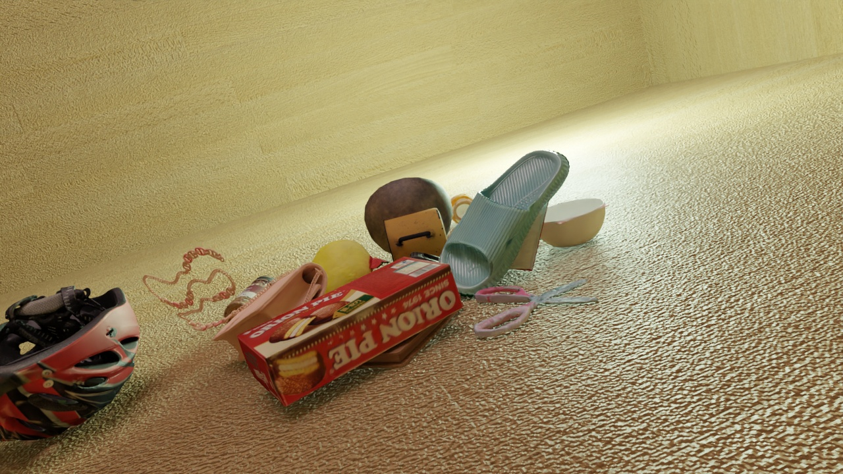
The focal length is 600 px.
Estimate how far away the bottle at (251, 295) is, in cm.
99.3
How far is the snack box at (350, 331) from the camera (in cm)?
69.3
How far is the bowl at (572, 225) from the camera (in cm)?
91.9
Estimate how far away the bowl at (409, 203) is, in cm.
109.1
